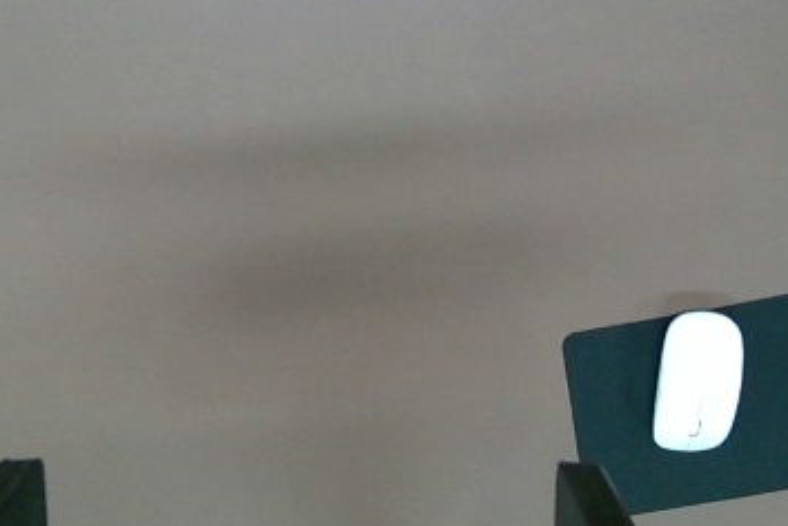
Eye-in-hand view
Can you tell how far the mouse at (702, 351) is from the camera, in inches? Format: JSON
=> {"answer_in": 24.2}
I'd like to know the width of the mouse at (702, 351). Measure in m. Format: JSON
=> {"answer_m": 0.058}
